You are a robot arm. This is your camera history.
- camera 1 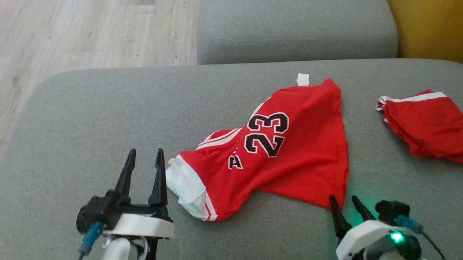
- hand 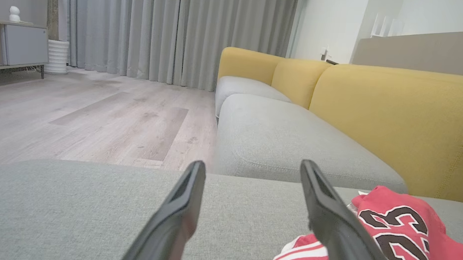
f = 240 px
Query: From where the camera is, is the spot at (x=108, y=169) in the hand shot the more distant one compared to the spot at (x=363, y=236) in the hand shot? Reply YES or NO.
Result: YES.
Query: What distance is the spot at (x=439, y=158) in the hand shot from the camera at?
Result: 25.7 in.
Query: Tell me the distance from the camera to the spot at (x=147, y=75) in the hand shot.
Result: 140.9 in.
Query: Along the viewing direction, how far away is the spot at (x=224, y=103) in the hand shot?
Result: 57.2 in.
